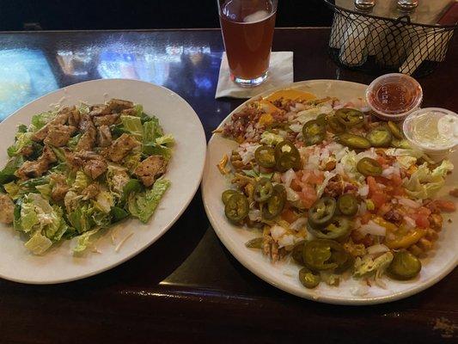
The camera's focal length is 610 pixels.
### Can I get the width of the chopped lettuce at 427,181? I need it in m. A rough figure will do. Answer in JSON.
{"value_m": 0.04}

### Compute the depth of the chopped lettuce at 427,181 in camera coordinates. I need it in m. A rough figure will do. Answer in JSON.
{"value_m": 0.73}

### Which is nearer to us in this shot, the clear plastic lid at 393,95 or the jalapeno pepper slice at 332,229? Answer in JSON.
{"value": "jalapeno pepper slice"}

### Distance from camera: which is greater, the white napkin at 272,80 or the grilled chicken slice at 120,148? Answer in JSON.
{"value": "white napkin"}

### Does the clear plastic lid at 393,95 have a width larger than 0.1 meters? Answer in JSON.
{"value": false}

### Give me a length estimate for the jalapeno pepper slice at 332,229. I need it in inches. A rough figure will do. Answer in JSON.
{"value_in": 2}

